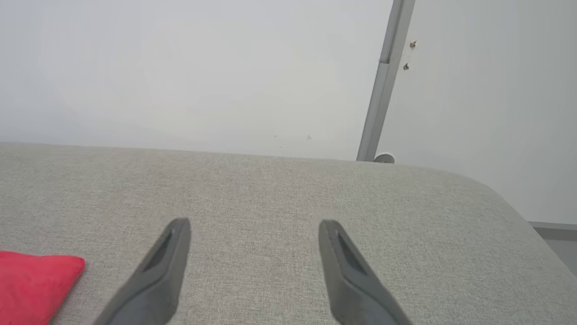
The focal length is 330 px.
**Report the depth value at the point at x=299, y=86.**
I'd estimate 23.4 inches.

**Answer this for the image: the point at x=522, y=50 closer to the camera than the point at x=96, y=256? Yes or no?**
No

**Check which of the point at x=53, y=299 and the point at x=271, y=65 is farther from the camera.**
That's the point at x=271, y=65.

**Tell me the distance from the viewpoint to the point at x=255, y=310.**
About 9.3 inches.

